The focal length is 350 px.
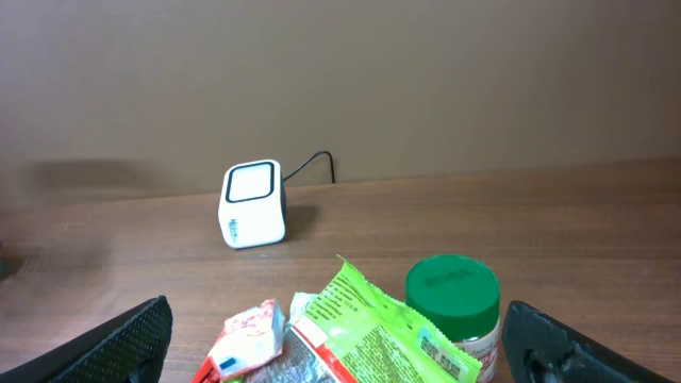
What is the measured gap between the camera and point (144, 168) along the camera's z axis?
2.350 ft

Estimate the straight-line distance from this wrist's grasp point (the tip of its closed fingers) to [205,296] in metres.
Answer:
0.362

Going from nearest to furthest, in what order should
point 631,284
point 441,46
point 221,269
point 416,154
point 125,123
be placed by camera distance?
point 631,284 → point 221,269 → point 441,46 → point 416,154 → point 125,123

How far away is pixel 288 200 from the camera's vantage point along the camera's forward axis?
0.617 m

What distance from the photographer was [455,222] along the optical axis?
0.470 metres

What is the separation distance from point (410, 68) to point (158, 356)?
53.8 centimetres

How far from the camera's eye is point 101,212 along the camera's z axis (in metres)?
0.709

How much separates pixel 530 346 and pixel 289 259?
39.1 cm

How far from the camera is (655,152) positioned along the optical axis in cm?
54.7

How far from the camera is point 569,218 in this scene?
0.438 metres

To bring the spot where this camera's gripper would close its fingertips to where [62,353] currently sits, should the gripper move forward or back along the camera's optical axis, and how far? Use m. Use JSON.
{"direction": "back", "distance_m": 0.032}

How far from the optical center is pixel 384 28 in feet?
1.716

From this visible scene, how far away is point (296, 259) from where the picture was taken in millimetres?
451

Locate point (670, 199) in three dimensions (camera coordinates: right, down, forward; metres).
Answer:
(0.432, 0.012, 0.443)

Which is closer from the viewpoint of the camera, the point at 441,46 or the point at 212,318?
the point at 212,318

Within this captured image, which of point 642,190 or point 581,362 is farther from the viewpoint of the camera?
point 642,190

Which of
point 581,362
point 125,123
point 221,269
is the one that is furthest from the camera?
point 125,123

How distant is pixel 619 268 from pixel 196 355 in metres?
0.431

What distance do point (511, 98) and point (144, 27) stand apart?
61.7 cm

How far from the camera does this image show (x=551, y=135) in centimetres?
55.8

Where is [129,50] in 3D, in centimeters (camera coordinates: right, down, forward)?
(-36.7, -24.6, 60.3)

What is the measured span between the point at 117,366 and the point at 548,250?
1.403 ft

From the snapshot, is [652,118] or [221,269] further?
[652,118]

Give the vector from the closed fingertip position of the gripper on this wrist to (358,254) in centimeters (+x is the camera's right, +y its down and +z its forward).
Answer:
(2.6, 4.7, 34.3)

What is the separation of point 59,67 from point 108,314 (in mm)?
508

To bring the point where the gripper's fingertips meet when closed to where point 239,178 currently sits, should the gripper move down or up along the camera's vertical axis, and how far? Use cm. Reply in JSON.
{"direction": "up", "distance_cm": 5.3}

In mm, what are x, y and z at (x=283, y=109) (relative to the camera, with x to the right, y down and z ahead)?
(-95, -143, 608)
